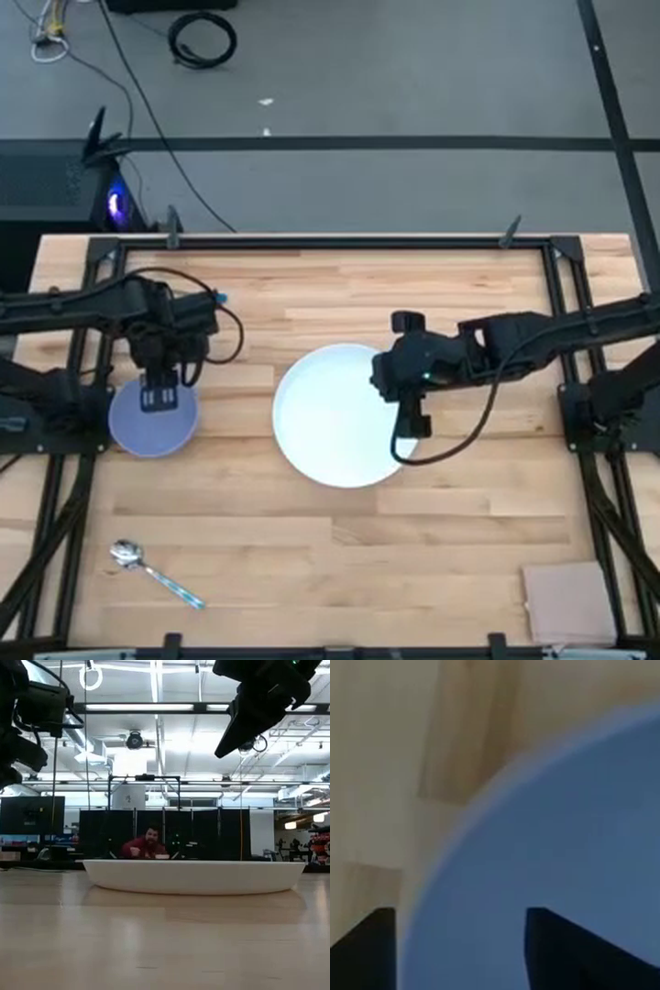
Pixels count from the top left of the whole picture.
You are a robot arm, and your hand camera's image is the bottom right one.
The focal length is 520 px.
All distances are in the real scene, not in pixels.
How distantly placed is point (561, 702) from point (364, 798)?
73mm

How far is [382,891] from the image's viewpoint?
190 mm

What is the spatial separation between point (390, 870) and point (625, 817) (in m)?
0.083

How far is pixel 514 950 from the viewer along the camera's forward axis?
6.57 inches

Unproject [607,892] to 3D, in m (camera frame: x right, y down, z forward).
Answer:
(0.039, 0.024, 0.189)

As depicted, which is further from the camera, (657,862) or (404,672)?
(657,862)

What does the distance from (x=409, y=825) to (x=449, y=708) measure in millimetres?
43

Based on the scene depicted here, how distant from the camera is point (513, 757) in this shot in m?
0.180

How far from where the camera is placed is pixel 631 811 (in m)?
0.176

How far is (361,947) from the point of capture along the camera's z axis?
0.081 metres

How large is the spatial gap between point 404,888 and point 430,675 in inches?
3.01

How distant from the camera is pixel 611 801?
17.2 cm

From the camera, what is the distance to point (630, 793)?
17.1 centimetres

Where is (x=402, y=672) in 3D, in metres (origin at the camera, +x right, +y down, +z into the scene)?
(-0.029, -0.048, 0.164)

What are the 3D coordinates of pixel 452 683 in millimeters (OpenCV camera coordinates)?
(-14, -45, 168)

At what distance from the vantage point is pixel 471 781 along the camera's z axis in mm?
180

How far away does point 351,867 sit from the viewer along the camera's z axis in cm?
18.4
